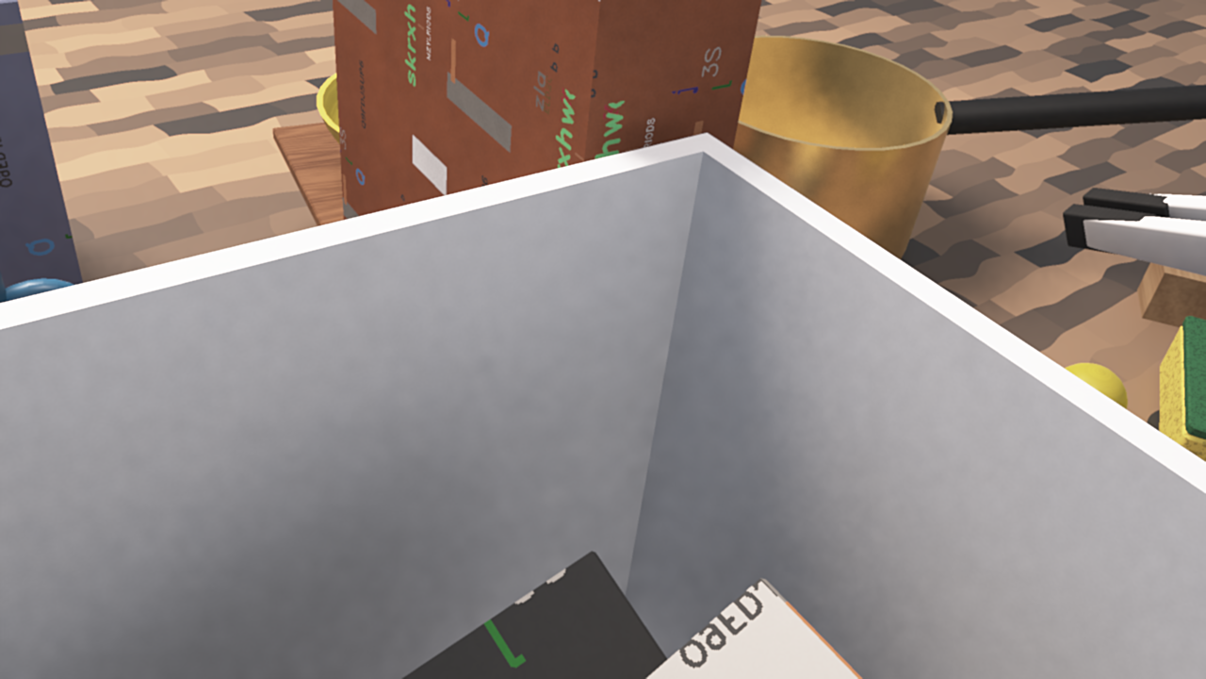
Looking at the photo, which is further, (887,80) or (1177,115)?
(887,80)

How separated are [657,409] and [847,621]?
0.317 feet

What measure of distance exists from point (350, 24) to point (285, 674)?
25.7 centimetres

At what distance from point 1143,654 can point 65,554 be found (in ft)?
0.826

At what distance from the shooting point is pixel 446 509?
335mm

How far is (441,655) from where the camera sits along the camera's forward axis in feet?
0.819

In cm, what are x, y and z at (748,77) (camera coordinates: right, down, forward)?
(10.3, -18.4, 75.3)

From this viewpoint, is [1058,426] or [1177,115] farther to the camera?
[1177,115]

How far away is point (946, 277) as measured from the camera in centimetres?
69.2

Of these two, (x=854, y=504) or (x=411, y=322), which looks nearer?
(x=411, y=322)

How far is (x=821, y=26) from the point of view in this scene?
1040 millimetres

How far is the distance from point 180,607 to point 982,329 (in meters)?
0.221

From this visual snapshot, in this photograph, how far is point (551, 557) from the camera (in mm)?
385

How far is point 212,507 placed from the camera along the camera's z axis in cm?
27.7

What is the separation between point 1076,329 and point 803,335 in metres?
0.430

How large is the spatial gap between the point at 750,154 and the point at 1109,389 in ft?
0.768

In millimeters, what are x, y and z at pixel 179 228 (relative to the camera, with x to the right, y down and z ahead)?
(-257, -67, 647)

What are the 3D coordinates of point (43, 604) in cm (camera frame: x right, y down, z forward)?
(-13.7, 6.5, 26.2)

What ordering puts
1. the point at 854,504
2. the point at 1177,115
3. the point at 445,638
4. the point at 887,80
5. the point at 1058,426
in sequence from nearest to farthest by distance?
the point at 1058,426, the point at 854,504, the point at 445,638, the point at 1177,115, the point at 887,80

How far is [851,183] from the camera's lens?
62.5 cm

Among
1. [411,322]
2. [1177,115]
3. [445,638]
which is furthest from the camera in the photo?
[1177,115]

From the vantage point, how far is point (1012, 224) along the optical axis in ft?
2.488

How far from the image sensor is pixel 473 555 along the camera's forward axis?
0.357 meters
